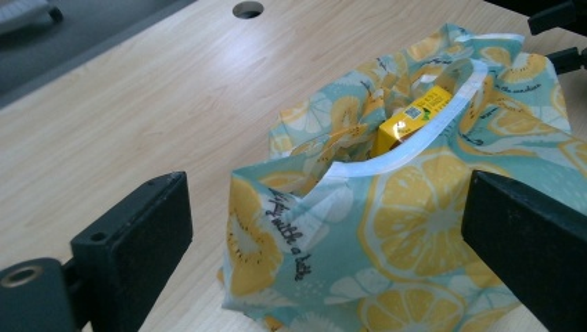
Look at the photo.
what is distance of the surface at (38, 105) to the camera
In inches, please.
14.9 inches
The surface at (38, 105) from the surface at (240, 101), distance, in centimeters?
25.9 centimeters
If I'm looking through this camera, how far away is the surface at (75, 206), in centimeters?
30.3 centimeters
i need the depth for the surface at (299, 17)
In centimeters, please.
45.6 centimeters
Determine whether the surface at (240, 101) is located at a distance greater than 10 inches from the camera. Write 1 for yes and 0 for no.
1
